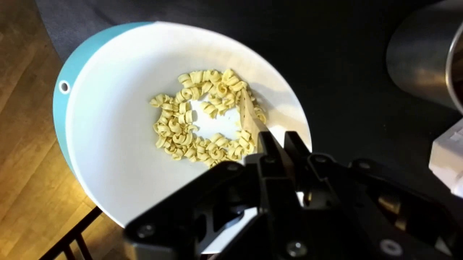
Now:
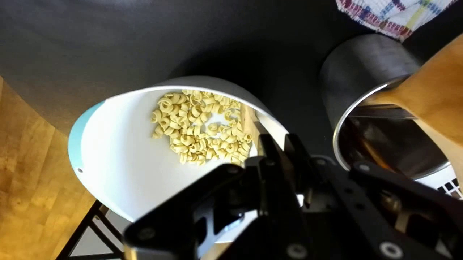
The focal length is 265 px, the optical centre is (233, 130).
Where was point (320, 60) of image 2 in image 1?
[389, 34]
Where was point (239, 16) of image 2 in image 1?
out of view
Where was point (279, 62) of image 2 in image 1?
[346, 32]
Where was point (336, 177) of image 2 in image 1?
on the gripper
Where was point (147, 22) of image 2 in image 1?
out of view
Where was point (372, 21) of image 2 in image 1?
out of view
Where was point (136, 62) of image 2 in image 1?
[196, 20]
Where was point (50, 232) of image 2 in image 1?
out of view
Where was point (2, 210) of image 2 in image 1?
out of view
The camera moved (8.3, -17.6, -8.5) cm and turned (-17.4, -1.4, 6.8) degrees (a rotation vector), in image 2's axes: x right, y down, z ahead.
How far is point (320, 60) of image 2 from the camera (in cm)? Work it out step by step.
Match in image 1: (389, 34)
Lens distortion: small
Without the rotation = (389, 34) rotated by (17.4, 1.4, -6.8) degrees = (409, -99)
Disparity in y = -99 - 60 = -159 px
Pixels from centre = -99 - 130 = -229 px
Depth = (focal length * move down - pixels from centre * move ahead) / disparity = (265 * (-17.6) - (-229) * (-8.5)) / (-159) = (-4664 - 1946.5) / (-159) = -6610.5 / (-159) = 41.6 cm
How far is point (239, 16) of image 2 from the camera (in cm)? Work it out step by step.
Match in image 1: out of view, so can't triangulate
Depth ≈ 38.6 cm
